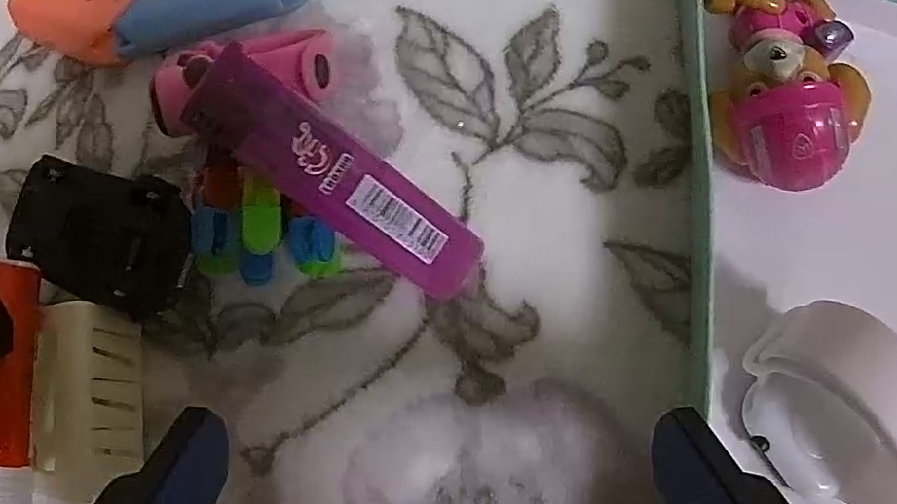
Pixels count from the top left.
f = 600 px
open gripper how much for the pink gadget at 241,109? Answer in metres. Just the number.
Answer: 0.019
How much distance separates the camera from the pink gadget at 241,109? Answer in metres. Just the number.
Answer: 0.117
